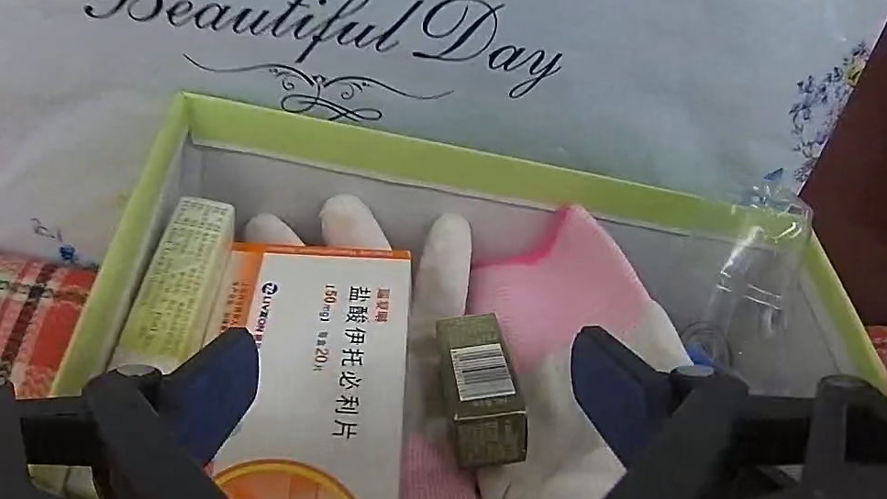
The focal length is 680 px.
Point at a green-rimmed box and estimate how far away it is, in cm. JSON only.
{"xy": [251, 158], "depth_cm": 25.2}
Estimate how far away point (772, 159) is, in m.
0.288
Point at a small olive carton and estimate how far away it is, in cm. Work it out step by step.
Position in the image: (481, 385)
Opposite edges: (443, 397), (518, 384)
Apparent size = sqrt((518 - 443)**2 + (397 - 384)**2) = 76 px
Physical size ~ 2.4 cm
Distance from the camera = focal length * physical size / apparent size = 680 * 2.4 / 76 = 21.5 cm
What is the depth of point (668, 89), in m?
0.260
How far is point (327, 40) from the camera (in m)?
0.235
